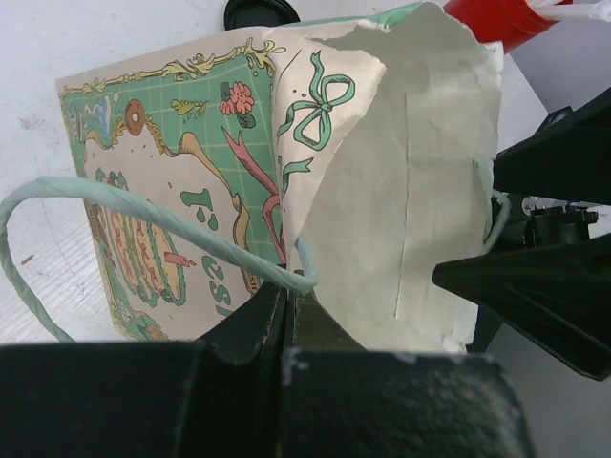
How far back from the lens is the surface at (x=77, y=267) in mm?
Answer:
358 mm
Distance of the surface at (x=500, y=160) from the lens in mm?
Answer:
214 mm
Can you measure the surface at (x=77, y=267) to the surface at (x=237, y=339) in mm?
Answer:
346 mm
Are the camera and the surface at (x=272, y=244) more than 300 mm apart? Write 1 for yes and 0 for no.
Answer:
0
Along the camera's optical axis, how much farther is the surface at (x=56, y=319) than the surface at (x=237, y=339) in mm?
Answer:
270 mm
